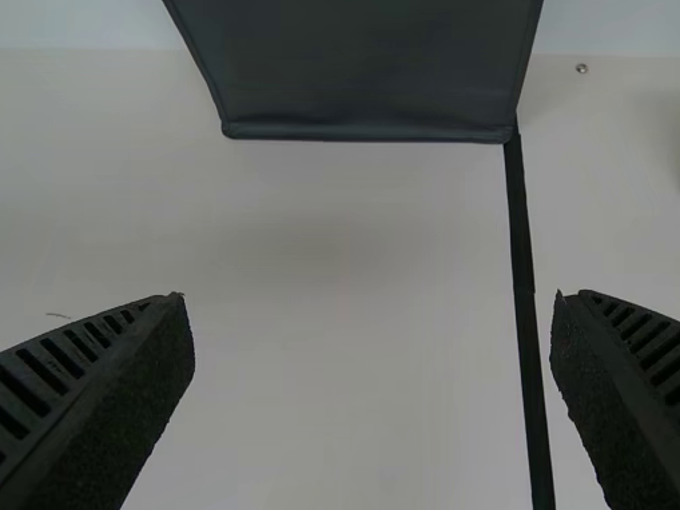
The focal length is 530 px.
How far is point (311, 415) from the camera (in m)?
0.42
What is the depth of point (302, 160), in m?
0.53
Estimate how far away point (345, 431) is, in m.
0.41
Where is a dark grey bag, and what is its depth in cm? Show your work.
Pixel: (315, 46)
Edges: (189, 48), (531, 48)
Size in pixels = 531 - 189 = 342 px
Physical size ~ 29.2 cm
Depth = focal length * physical size / size in pixels = 530 * 29.2 / 342 = 45.3 cm
